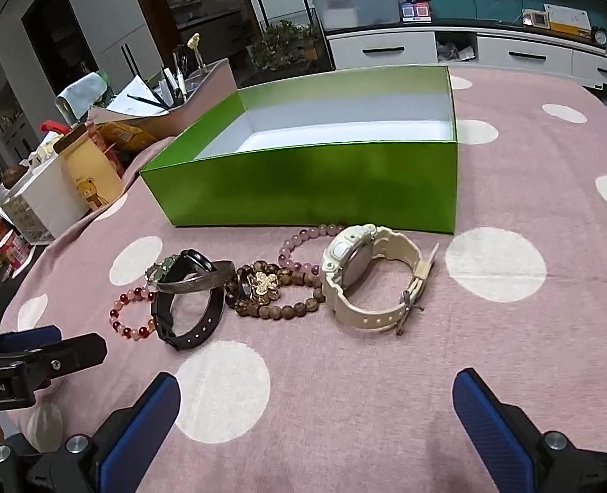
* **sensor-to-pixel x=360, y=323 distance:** 0.174 m
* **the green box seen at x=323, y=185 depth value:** 0.229 m
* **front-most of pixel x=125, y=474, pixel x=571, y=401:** pixel x=125, y=474
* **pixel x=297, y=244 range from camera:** 0.252 m
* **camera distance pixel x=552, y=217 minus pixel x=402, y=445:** 0.072 m
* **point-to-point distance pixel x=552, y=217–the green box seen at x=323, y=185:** 0.184 m
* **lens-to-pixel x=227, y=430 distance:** 0.159 m
